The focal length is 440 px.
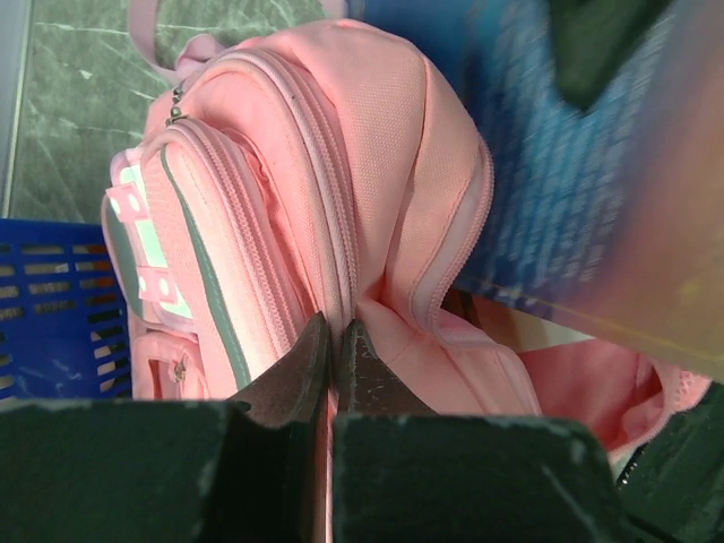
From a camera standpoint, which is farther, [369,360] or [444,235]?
[444,235]

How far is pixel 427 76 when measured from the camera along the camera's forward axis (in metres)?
0.143

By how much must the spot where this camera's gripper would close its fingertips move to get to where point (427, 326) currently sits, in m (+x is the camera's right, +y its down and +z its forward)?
(0.030, 0.001, 0.014)

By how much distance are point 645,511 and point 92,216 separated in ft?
1.954

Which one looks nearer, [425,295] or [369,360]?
[369,360]

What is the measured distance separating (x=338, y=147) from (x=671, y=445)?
0.325 m

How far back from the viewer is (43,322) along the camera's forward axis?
34.8cm

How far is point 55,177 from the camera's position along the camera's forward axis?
0.515m

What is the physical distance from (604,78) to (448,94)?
0.207ft

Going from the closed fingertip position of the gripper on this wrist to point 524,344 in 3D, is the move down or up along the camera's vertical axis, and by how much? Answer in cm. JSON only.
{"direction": "down", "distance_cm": 2.2}

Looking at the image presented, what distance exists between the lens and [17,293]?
1.091 feet

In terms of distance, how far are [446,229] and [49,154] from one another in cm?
55.1

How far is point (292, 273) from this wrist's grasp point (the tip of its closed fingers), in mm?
26

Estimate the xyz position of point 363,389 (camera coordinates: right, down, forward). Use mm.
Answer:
(1, 22, 86)

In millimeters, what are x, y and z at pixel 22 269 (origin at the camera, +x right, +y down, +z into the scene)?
(-261, -4, 338)

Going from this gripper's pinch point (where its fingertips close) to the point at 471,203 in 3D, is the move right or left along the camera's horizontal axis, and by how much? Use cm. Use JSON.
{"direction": "right", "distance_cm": 4.4}

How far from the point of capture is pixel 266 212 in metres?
0.137

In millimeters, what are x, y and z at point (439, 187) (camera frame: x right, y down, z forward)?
(26, -29, 148)

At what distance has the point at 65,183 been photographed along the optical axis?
1.677 ft

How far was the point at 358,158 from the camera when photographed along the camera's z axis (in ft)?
0.441

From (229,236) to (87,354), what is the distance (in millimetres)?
329

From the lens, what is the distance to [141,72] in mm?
444

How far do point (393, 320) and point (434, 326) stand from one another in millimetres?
19

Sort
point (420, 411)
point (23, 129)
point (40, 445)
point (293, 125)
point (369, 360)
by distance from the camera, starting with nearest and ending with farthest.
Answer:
point (40, 445) < point (420, 411) < point (369, 360) < point (293, 125) < point (23, 129)

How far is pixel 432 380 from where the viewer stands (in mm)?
167

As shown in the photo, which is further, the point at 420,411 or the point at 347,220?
the point at 347,220

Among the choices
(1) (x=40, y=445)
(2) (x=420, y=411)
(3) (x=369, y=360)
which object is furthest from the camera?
(3) (x=369, y=360)
